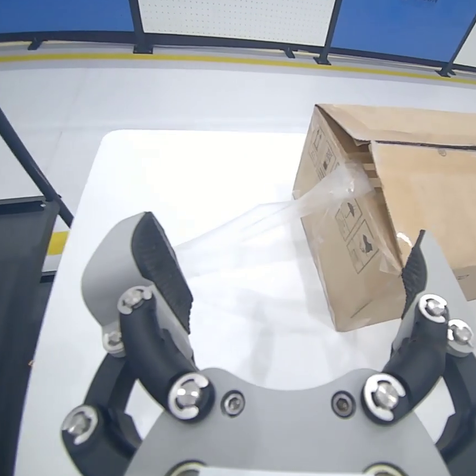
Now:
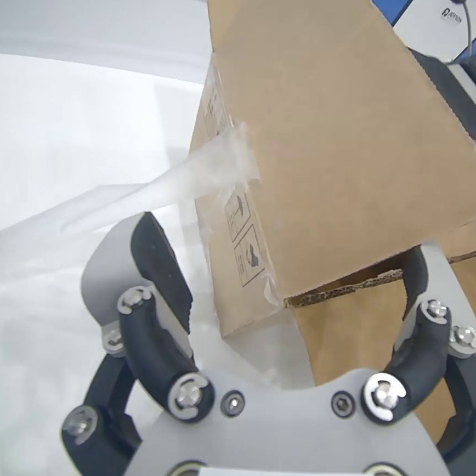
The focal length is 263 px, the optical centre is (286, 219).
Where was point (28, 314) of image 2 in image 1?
[194, 302]
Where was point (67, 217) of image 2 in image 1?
[214, 236]
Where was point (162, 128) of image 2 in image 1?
[271, 169]
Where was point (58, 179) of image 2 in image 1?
[206, 210]
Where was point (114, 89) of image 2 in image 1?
[235, 146]
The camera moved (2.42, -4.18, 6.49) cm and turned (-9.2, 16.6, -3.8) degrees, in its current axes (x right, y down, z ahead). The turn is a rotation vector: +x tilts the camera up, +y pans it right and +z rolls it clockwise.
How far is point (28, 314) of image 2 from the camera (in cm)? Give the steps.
Same point in image 1: (194, 302)
Lens distortion: too large to triangulate
Estimated depth ~ 22.0 cm
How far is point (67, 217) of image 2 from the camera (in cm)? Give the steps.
Same point in image 1: (214, 236)
Lens distortion: too large to triangulate
Estimated depth ~ 27.0 cm
